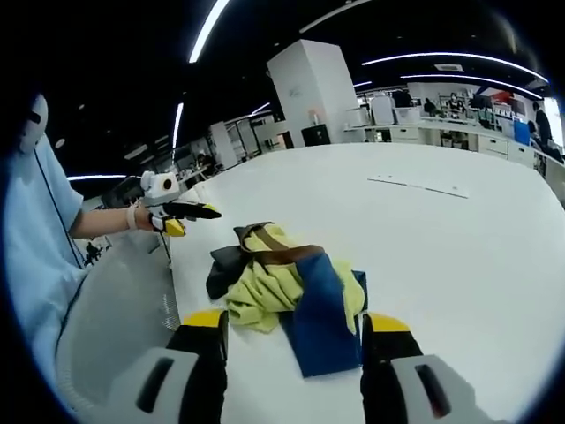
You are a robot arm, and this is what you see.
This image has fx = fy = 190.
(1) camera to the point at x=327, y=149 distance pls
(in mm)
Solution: About 1126 millimetres from the camera.
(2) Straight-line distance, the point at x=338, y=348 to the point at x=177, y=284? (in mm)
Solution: Roughly 337 millimetres.
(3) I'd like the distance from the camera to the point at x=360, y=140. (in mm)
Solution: Roughly 2793 millimetres.
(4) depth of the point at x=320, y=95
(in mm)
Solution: Close to 2290 millimetres.
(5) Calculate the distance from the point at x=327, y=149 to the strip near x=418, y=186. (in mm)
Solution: Close to 844 millimetres.
